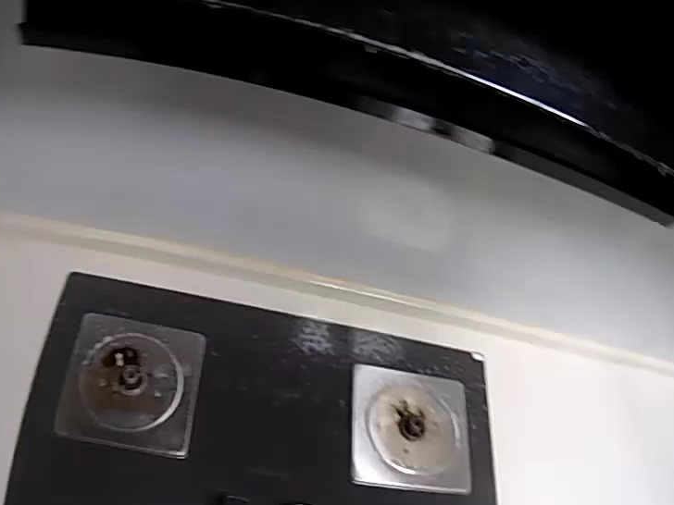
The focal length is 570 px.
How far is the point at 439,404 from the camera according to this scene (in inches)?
36.34

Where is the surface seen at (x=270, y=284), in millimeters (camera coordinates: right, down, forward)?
(-110, 52, 944)

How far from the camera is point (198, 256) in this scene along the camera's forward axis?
929 mm

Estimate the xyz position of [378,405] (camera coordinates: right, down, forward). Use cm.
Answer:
(6.4, 24.6, 89.2)

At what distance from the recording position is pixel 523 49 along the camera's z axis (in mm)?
437

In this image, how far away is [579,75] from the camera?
447 mm

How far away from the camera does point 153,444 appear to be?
745 mm

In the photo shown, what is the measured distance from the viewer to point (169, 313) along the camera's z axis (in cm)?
89.2

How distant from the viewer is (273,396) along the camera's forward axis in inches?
33.34

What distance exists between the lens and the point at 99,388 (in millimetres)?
779

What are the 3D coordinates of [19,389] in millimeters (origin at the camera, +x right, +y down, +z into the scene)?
(-491, 177, 751)

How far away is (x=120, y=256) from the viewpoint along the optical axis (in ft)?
2.940
